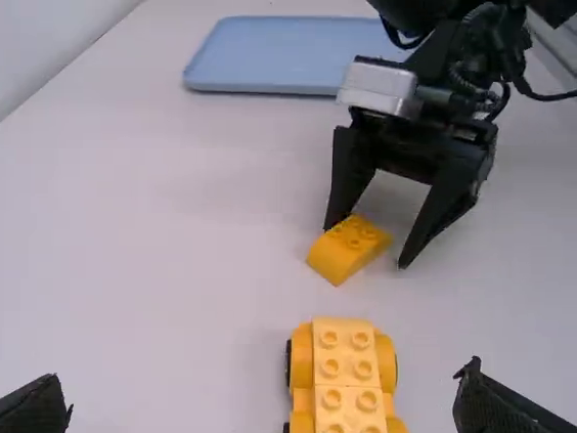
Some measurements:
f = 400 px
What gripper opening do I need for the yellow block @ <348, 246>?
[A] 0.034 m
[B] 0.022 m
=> A
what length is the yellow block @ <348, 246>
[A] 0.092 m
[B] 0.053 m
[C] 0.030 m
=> B
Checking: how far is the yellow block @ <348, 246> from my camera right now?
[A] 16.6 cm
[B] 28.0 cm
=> B
